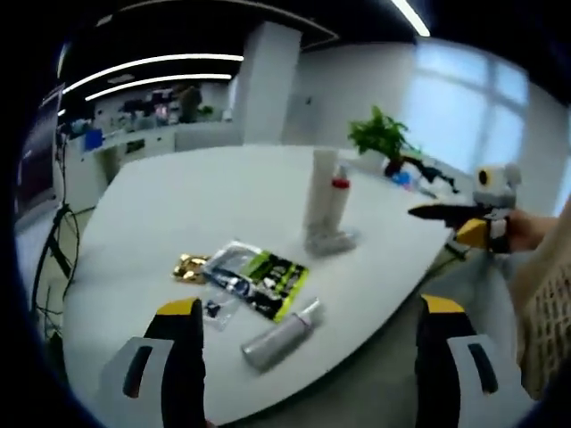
Compute the depth of point (175,80) in camera coordinates. Tell me briefly. -> About 308.4 cm from the camera.
Let me know the depth of point (395,183). Tell me briefly. -> 93.5 cm or so.
Answer this for the image: point (166,160) closer to the camera than point (434,121)? Write 1 for yes and 0 for no. -> 1
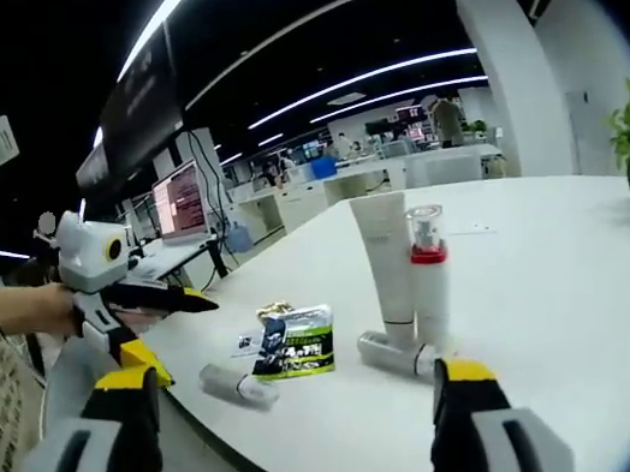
Compute the depth of point (422,432) in camera coordinates. Tell me briefly. -> About 16.1 cm from the camera.
Let me know the depth of point (491,340). Tell me briefly. -> 23.0 cm or so.
Answer this for the image: point (265,155) closer to the camera than point (461,398)? Write 1 for yes and 0 for no. -> 0
